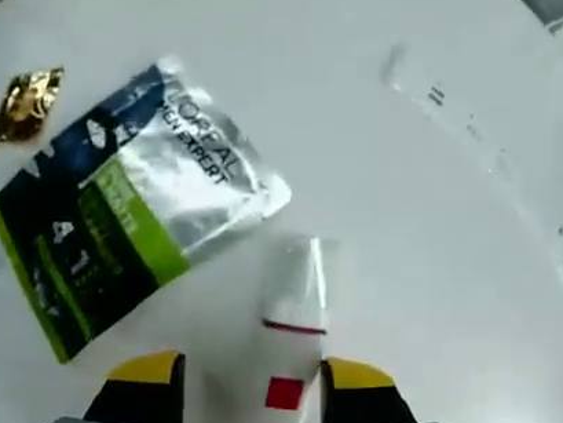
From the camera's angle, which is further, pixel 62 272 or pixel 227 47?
pixel 227 47

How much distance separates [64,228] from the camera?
127 millimetres

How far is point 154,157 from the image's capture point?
5.72 inches

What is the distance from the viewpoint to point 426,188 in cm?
17.0

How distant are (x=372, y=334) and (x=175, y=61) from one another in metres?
0.202

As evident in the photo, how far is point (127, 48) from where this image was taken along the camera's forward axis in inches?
6.26

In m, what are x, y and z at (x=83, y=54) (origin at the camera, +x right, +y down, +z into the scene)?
(-0.139, -0.119, 0.154)

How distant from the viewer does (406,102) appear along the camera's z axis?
18.3 cm

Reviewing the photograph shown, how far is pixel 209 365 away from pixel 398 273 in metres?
0.114

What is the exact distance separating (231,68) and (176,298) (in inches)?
5.47

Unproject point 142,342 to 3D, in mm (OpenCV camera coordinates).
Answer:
(-69, 66, 125)

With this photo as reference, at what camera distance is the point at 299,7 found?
0.189 m

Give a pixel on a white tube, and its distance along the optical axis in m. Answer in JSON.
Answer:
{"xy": [282, 335], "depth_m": 0.137}

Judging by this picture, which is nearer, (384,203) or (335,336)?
(335,336)

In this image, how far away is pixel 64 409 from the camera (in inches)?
4.12

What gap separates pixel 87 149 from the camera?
138mm

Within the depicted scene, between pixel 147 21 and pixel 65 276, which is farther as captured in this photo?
pixel 147 21

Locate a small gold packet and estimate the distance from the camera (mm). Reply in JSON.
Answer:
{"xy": [26, 105], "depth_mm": 137}

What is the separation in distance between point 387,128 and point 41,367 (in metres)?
0.259
